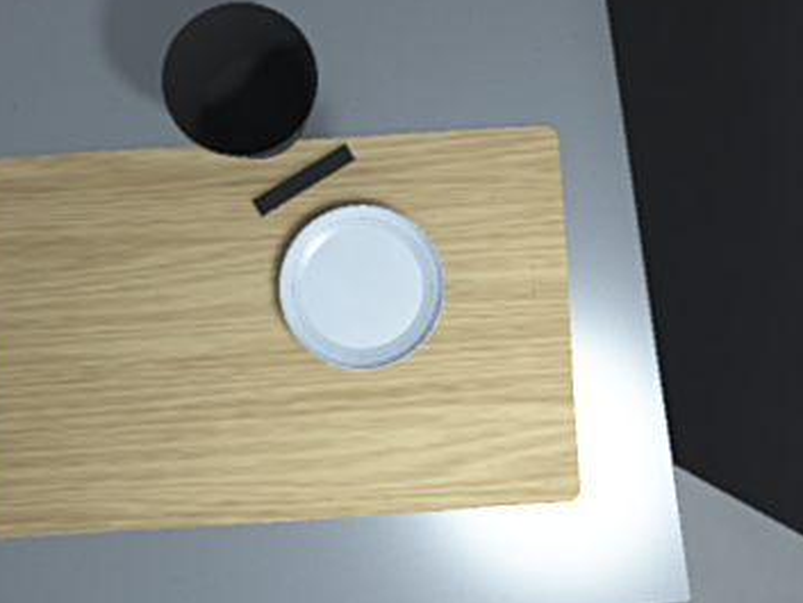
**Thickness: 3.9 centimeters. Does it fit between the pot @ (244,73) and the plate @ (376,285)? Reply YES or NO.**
YES

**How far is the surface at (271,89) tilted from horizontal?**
0°

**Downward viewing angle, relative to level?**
88°

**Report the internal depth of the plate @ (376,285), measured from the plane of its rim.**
1.5 centimeters

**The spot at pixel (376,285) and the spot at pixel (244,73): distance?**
26.5 centimeters

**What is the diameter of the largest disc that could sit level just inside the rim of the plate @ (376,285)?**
16.8 centimeters

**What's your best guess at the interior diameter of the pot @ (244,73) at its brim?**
14.4 centimeters

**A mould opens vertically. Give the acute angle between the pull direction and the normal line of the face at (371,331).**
0°

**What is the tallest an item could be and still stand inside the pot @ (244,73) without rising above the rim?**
10.9 centimeters

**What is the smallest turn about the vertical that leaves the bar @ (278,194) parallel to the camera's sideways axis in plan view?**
32°

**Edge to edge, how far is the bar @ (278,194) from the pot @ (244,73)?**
2.5 centimeters

